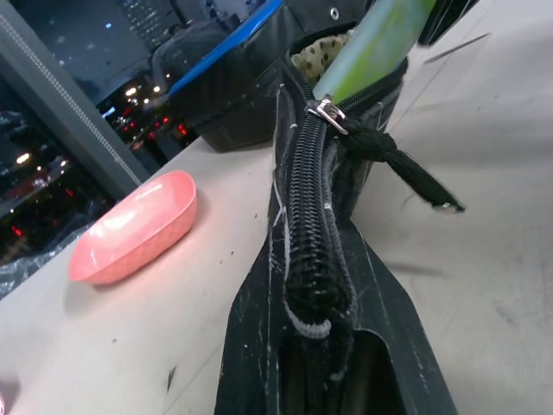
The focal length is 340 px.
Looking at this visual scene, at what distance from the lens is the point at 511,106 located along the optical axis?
234 millimetres

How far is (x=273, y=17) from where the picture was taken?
348 mm

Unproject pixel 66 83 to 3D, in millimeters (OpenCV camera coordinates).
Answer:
(-393, -235, 634)

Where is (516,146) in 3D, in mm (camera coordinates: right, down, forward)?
(141, -37, 200)

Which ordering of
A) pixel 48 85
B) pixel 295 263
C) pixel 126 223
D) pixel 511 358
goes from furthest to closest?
pixel 48 85
pixel 126 223
pixel 511 358
pixel 295 263

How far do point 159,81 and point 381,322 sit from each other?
1.033 metres

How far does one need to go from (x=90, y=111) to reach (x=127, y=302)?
536mm

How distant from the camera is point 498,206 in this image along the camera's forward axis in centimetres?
17.3

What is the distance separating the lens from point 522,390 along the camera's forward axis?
108mm

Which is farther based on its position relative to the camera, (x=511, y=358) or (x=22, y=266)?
(x=22, y=266)

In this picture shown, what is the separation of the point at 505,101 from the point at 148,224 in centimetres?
34.9

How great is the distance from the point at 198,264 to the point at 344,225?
0.220 meters

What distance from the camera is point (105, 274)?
0.303 m

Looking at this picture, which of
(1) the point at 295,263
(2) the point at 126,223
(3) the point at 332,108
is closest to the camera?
(1) the point at 295,263

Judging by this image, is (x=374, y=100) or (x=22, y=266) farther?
(x=22, y=266)

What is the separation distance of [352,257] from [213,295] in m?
0.183

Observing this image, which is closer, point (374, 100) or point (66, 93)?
point (374, 100)

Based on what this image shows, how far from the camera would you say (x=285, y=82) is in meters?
0.116

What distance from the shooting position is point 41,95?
61.6 centimetres

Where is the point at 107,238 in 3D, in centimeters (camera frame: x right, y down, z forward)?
(-18.6, 3.2, 37.3)

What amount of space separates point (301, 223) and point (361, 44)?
0.278ft

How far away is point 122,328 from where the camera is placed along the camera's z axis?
261 mm

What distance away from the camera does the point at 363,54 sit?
0.117 m
